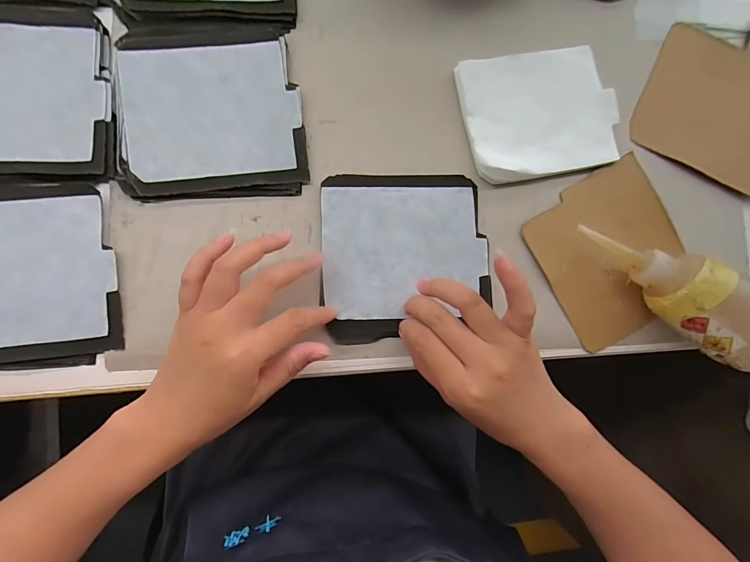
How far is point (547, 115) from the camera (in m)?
0.317
